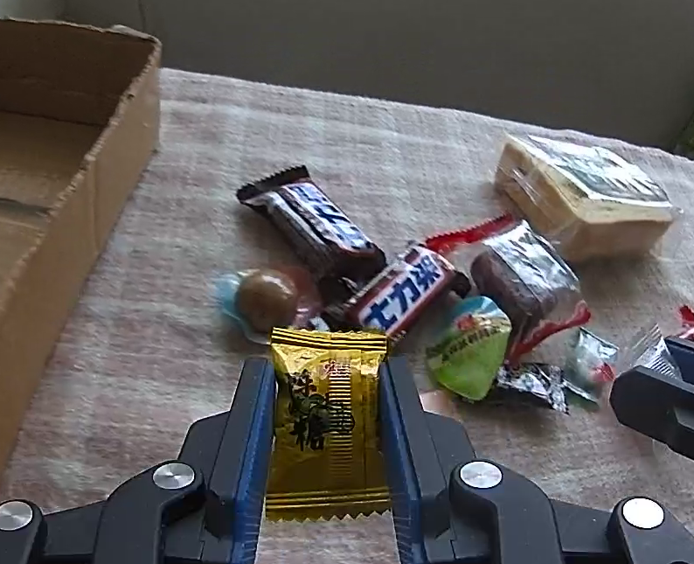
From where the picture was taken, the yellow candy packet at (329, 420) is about 120 mm away.
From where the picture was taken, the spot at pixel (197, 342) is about 215 mm away.
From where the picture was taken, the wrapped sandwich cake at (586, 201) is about 278 mm away.
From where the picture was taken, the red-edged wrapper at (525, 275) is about 238 mm away.
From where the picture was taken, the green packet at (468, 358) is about 218 mm away.
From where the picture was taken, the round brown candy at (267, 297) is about 220 mm away.
